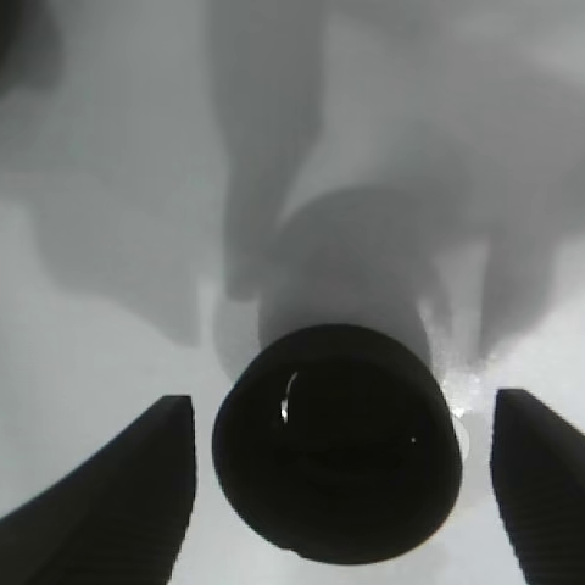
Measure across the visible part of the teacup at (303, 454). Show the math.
Actual span ~ 5.4 cm
Opposite edges: (218, 476), (452, 417)
Apparent span = sqrt((452 - 218)**2 + (476 - 417)**2) = 241 px
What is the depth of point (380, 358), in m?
0.135
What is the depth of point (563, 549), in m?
0.088
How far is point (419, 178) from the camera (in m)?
0.136
